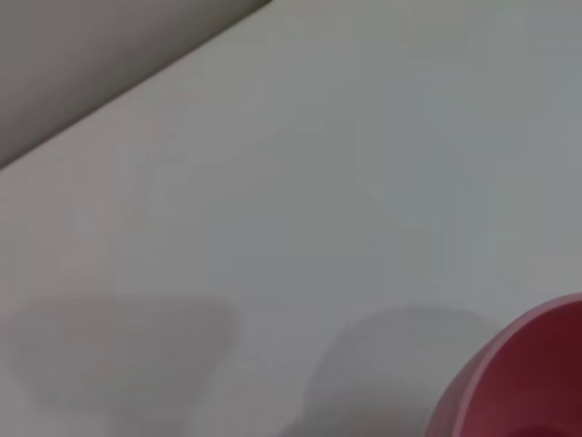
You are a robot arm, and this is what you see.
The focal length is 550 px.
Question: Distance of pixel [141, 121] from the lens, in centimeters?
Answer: About 35.2 centimeters from the camera.

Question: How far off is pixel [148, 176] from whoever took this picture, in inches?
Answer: 12.9 inches from the camera.

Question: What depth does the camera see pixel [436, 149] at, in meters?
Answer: Pixel [436, 149] sits about 0.363 meters away.

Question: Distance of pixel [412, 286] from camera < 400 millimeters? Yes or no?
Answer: Yes

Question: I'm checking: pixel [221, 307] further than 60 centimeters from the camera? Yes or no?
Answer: No

